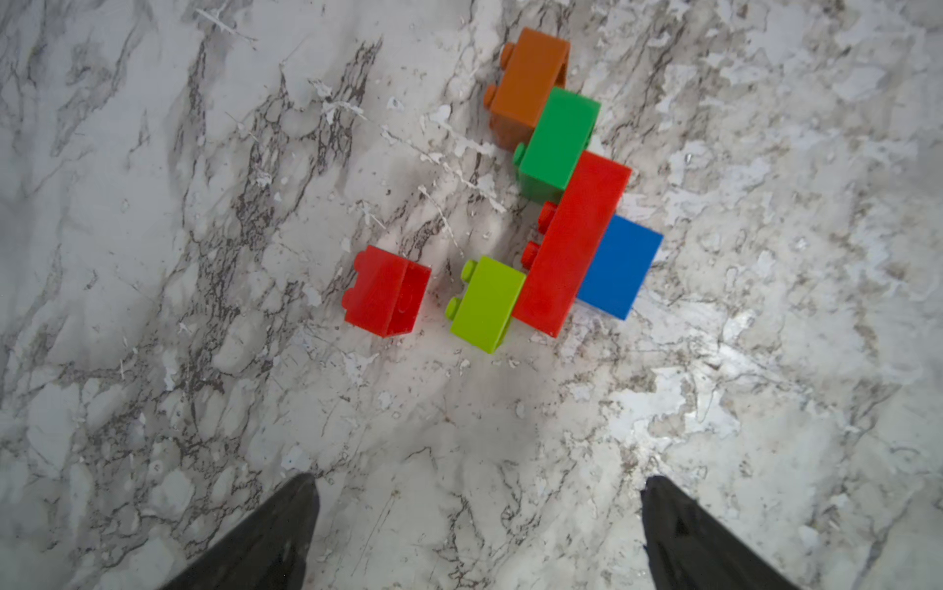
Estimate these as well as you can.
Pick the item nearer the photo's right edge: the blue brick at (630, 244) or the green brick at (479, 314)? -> the blue brick
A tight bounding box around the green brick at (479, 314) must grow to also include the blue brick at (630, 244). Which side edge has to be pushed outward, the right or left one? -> right
